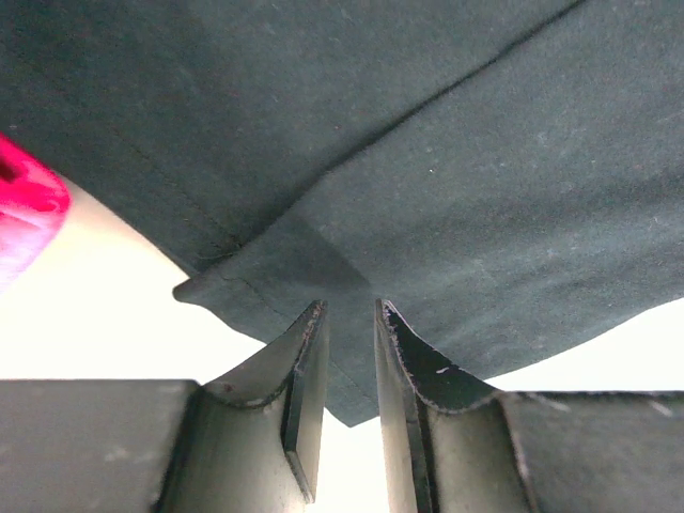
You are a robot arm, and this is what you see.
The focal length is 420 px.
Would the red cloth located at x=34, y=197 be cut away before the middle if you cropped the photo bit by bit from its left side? Yes
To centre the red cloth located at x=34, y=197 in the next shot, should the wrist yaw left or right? Left
